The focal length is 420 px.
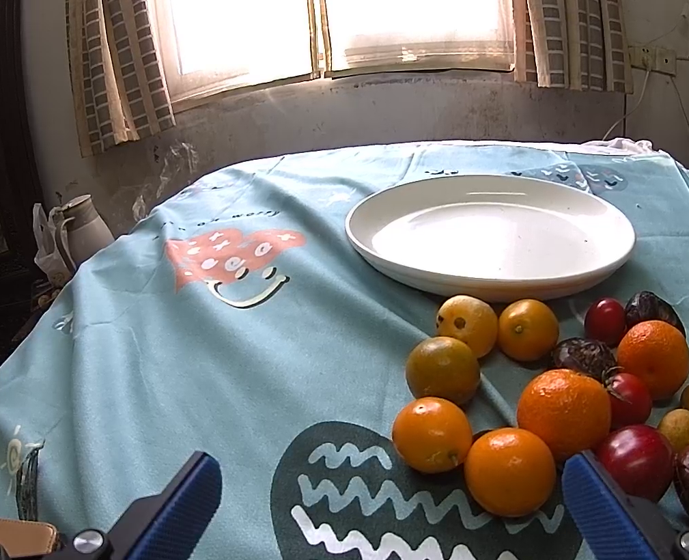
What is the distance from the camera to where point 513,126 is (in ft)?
3.660

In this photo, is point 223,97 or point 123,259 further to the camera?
point 223,97

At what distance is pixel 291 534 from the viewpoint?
0.157 m

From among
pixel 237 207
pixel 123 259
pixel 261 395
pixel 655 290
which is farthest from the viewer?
pixel 237 207

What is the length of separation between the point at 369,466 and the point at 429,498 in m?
0.034

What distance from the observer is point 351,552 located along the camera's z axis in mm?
146

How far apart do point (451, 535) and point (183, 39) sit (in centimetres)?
150.1

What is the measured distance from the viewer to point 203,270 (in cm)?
39.1

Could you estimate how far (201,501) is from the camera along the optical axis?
3.64 inches

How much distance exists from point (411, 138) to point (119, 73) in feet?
2.972

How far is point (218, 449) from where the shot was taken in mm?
206

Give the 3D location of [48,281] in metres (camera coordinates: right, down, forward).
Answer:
(-0.891, -0.029, 1.029)

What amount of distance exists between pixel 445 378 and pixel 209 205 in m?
0.485

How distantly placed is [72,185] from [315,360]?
1.509 meters

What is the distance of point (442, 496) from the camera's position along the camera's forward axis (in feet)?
0.534

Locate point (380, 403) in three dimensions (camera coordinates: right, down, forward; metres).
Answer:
(0.019, 0.067, 0.220)

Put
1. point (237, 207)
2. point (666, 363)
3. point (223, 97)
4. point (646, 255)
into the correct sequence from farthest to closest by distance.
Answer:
point (223, 97) → point (237, 207) → point (646, 255) → point (666, 363)

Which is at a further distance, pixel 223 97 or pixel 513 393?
pixel 223 97

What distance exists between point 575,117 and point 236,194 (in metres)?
1.022

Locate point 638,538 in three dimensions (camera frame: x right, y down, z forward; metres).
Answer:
(0.057, 0.050, 0.056)

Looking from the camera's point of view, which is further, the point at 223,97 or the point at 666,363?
the point at 223,97

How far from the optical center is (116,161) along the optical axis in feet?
4.119

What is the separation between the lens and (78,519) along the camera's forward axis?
162 mm
